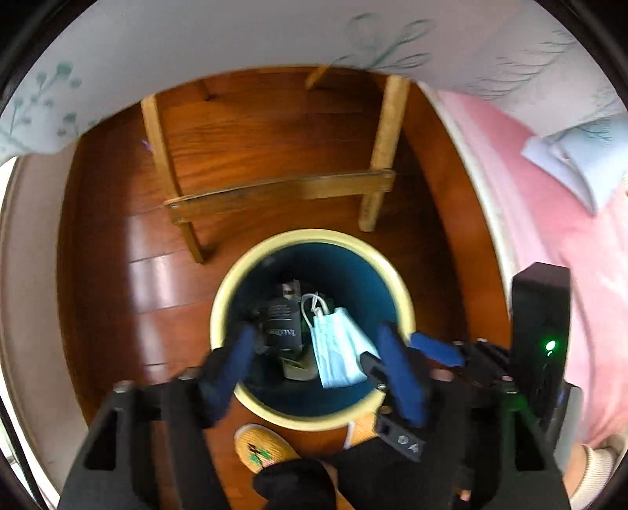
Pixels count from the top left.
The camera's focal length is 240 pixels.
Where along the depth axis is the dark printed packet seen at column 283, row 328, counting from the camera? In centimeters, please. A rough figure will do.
41 cm.
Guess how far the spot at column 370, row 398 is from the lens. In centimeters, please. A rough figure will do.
25 cm.
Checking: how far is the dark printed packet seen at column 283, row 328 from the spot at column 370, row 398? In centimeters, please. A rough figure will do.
20 cm.
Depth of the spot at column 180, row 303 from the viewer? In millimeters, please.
446 mm.
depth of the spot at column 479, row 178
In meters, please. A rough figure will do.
0.31 m.
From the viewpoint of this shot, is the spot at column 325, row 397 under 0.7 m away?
Yes.
